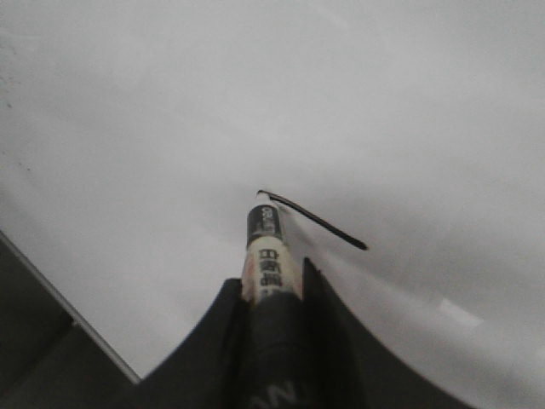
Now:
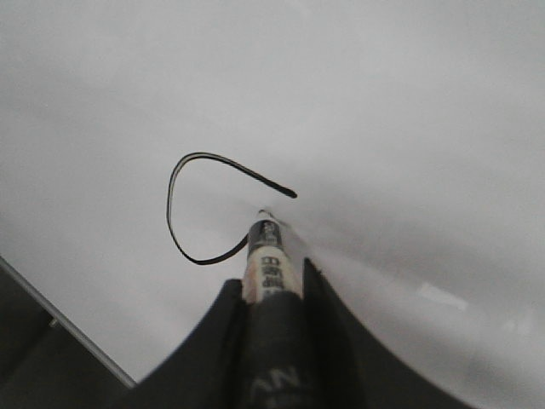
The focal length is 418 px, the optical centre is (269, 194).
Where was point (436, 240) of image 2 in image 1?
[529, 308]
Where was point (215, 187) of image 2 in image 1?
hidden
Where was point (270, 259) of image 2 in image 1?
moved
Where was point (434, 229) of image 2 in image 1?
[529, 296]
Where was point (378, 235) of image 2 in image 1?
[457, 293]
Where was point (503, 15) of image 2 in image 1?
out of view
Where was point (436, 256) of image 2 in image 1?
[527, 324]
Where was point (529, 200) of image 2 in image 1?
out of view
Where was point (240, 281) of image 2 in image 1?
on the gripper
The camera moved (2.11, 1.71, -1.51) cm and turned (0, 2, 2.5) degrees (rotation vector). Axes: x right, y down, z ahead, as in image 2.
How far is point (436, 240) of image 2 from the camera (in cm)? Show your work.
In image 1: (529, 308)
Lens distortion: small
Corrected for the turn = (529, 308) rotated by (0, -2, -2.5) degrees = (514, 295)
Parallax in x = 514 − 436 = 78 px
Pixels from centre = 514 − 269 = 245 px
Depth = (focal length × move right − pixels from centre × move ahead) / parallax = (418 × 2.11 − 245 × (-1.51)) / 78 = (881.98 − (-369.95)) / 78 = 1251.93 / 78 = 16.1 cm
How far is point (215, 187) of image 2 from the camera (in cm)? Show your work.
In image 1: hidden, so can't triangulate
Estimated depth ≈ 22.9 cm
